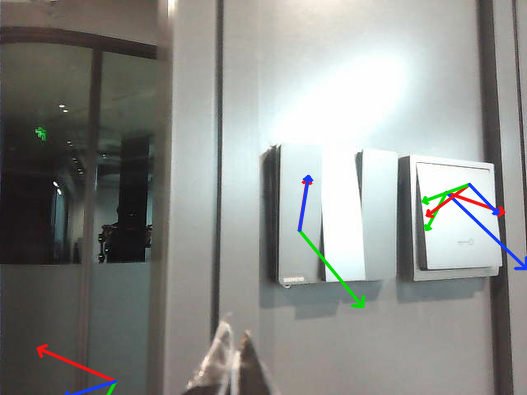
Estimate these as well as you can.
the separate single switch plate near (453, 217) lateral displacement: 0.141 m right
